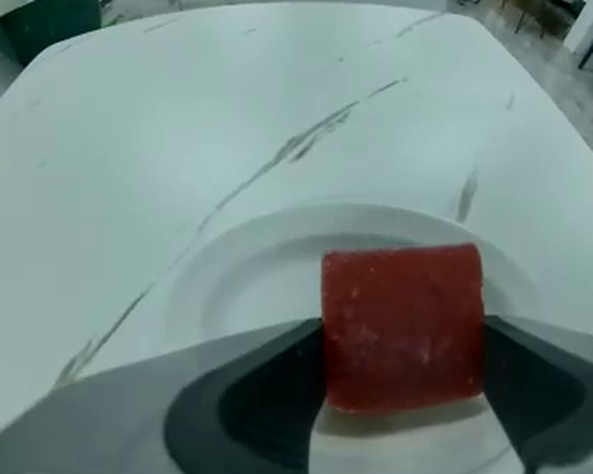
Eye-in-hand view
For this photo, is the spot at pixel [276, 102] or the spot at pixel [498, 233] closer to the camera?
spot at pixel [498, 233]
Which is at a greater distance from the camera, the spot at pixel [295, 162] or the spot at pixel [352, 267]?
spot at pixel [295, 162]
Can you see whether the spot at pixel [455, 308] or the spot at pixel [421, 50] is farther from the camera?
spot at pixel [421, 50]
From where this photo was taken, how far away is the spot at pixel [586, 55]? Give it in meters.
1.15
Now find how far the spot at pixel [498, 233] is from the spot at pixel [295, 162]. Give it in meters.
0.13
